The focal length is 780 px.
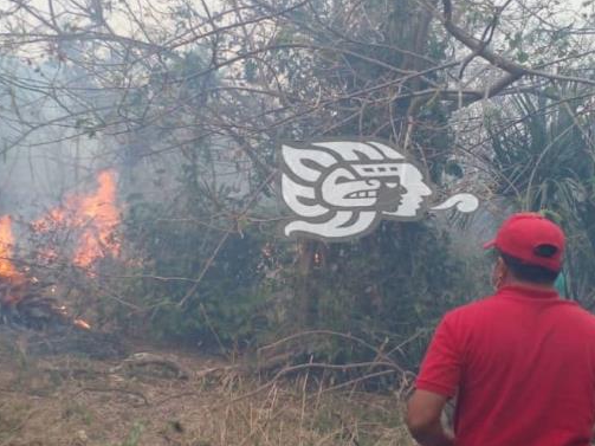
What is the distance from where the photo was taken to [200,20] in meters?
8.24

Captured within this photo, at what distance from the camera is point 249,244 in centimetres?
873

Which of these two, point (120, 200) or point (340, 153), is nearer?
point (340, 153)

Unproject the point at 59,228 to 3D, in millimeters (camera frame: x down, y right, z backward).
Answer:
(85, -3415, -11103)

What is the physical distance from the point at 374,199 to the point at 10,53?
13.9ft

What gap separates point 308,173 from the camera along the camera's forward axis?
6.75 meters

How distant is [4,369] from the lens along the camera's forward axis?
705cm

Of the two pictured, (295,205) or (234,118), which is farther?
(234,118)

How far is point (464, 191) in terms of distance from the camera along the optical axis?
6618mm

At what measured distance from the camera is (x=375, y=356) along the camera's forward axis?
7217 mm

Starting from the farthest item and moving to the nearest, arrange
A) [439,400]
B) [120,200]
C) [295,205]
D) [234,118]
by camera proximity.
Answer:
[120,200] > [234,118] > [295,205] > [439,400]

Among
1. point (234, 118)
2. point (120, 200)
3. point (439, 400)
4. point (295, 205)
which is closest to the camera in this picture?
point (439, 400)

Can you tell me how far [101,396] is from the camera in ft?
21.8

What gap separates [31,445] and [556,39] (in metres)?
5.91

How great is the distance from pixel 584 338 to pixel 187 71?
21.2 ft

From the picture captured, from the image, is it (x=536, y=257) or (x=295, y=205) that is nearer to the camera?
(x=536, y=257)

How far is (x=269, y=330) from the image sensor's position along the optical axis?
7857 mm

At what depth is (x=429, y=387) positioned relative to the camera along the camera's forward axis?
235 cm

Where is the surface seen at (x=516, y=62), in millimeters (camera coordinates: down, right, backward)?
(-1431, 1946, -7046)

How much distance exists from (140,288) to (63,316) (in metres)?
0.94

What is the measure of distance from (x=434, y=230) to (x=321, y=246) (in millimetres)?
1126

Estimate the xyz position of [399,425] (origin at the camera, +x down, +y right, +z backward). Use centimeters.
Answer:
(152, 76, -585)

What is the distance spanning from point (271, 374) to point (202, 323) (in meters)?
1.48
